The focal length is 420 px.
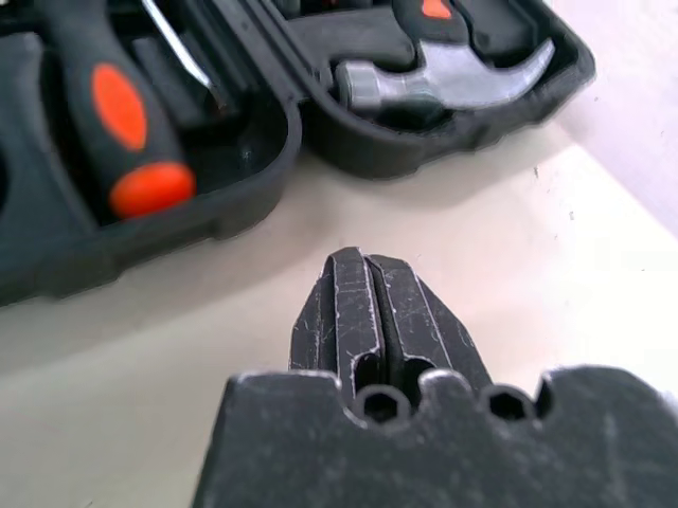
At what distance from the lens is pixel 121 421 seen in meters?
0.105

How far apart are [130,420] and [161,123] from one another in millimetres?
84

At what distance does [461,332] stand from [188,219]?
73 millimetres

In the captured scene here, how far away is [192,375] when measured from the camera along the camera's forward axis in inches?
4.51

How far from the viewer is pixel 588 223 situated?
0.602ft

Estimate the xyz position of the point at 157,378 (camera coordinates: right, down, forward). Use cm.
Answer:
(-4.8, 3.4, 11.2)

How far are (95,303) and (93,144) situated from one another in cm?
4.5

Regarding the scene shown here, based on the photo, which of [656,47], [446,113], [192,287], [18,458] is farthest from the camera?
[656,47]

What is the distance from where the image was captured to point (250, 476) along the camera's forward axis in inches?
1.66

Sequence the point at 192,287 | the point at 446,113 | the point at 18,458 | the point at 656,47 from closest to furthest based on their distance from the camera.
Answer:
1. the point at 18,458
2. the point at 192,287
3. the point at 446,113
4. the point at 656,47

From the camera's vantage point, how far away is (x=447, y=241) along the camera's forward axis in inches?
6.30

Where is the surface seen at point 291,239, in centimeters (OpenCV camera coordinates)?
(-1.5, -0.4, 14.5)

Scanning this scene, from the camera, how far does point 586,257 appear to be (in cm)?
17.2

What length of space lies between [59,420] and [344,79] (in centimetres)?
13.5

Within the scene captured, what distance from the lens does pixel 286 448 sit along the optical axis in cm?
4.5

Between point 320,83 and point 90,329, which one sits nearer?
point 90,329

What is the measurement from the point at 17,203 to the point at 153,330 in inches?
1.82

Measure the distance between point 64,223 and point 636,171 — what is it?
24.6cm

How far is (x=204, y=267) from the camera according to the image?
132 millimetres

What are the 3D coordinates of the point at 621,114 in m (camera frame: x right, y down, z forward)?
(0.160, -0.076, 0.237)

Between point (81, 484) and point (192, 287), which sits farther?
point (192, 287)

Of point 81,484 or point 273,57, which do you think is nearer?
point 81,484

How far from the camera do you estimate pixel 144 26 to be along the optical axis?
151 millimetres
